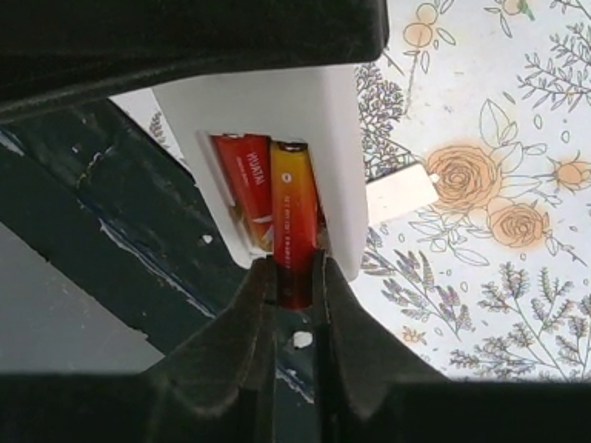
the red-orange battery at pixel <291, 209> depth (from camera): 13 cm
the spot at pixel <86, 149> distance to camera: 34 cm
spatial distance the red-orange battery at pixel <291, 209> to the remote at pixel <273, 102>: 3 cm
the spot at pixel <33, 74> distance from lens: 9 cm
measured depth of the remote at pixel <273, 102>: 11 cm
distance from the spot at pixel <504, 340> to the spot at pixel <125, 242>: 23 cm
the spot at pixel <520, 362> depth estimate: 36 cm
